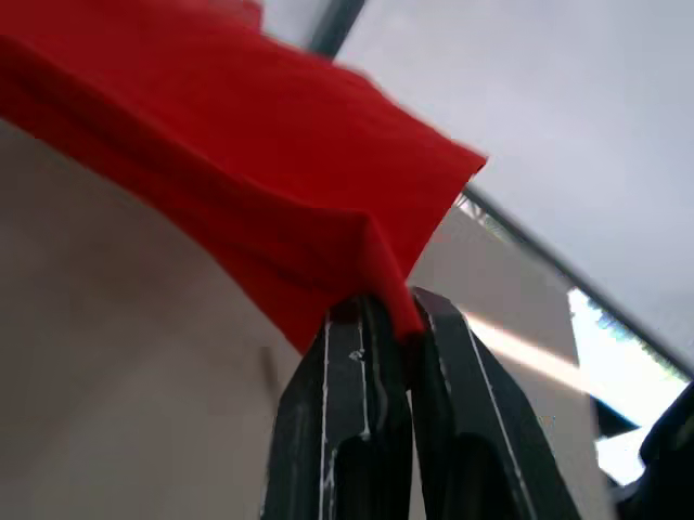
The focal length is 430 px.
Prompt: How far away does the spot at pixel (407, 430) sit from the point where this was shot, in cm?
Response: About 6.3cm from the camera.

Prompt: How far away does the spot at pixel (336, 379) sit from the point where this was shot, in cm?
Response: About 6.4cm from the camera.

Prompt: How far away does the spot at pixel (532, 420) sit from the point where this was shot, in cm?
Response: About 6.2cm from the camera.

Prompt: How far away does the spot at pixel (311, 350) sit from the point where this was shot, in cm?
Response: About 6.9cm from the camera.

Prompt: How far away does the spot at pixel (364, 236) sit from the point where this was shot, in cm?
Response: About 9.5cm from the camera.

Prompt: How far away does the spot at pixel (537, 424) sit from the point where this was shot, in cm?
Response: About 6.2cm from the camera.

